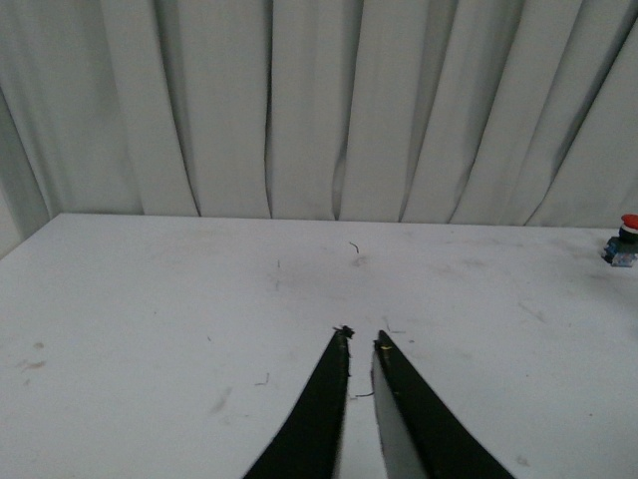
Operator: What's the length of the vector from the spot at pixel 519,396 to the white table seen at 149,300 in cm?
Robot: 43.7
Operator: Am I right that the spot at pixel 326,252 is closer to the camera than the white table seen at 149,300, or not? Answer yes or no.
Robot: no
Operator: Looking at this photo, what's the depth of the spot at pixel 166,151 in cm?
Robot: 60.0
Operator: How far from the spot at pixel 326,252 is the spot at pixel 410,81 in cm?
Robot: 27.0
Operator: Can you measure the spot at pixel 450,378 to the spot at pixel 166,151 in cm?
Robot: 49.9
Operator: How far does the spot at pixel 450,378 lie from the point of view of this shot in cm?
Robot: 41.1
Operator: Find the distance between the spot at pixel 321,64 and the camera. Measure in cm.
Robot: 53.2
